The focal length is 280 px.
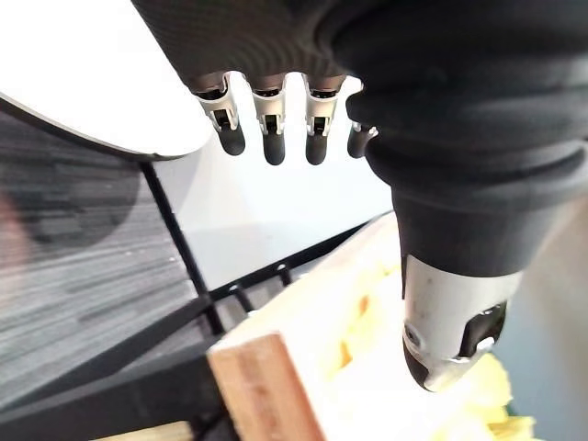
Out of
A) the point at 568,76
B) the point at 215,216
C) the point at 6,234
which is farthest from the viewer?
the point at 215,216

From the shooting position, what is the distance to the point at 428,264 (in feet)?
0.28

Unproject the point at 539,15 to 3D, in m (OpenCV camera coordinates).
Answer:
(0.036, -0.033, 0.041)

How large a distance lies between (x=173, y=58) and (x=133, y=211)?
0.92m

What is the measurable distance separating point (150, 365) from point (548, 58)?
1.030 ft

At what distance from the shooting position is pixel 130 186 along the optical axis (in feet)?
2.92

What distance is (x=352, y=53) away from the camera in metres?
0.06

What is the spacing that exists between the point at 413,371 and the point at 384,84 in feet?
0.37

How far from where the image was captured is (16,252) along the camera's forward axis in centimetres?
60.8

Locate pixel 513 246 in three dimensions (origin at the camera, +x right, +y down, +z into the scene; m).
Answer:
(0.053, 0.004, 0.070)

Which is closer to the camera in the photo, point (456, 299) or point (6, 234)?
point (456, 299)

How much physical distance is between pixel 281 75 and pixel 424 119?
0.271 ft

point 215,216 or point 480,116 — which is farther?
point 215,216

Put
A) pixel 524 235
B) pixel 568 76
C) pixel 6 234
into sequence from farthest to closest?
pixel 6 234
pixel 524 235
pixel 568 76

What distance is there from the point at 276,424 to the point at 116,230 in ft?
2.70

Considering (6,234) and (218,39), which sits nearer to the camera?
(218,39)

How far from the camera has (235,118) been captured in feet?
0.50

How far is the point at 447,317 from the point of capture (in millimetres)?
92

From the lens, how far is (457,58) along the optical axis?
4.9 cm

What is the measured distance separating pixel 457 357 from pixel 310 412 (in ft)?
0.38

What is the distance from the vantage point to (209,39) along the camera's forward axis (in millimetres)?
78

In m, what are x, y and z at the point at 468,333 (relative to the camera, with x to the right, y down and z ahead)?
(0.056, 0.035, 0.093)

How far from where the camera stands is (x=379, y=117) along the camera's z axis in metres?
0.07
